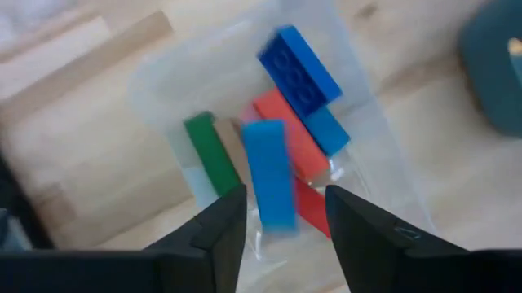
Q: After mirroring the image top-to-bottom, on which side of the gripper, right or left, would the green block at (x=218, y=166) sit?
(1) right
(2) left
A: 2
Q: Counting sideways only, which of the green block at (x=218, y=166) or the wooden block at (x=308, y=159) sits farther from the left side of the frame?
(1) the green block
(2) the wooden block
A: 2
